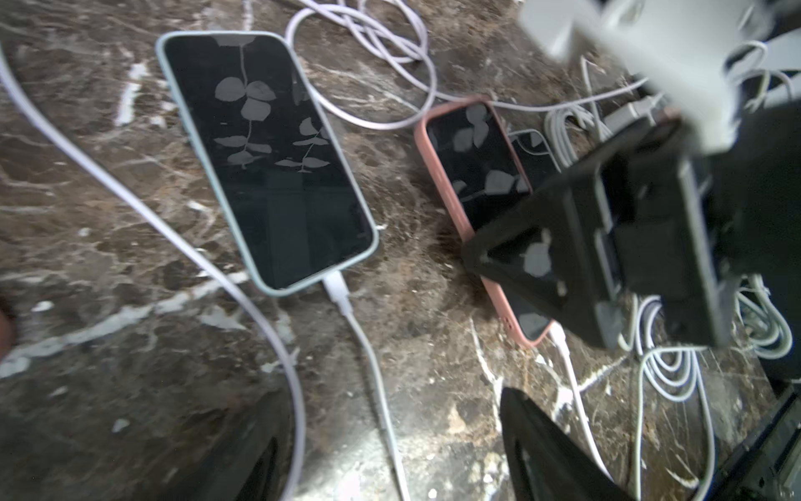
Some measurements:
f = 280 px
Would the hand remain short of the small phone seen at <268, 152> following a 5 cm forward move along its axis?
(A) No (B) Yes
(B)
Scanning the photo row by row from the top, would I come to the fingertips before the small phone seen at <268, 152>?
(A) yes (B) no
(B)
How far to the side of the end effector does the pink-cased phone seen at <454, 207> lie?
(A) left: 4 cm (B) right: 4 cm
(B)
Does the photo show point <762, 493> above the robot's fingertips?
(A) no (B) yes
(A)
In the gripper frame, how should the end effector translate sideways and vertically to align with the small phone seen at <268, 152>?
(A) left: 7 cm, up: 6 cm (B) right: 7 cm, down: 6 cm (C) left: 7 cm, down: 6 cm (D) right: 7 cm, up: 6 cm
(A)
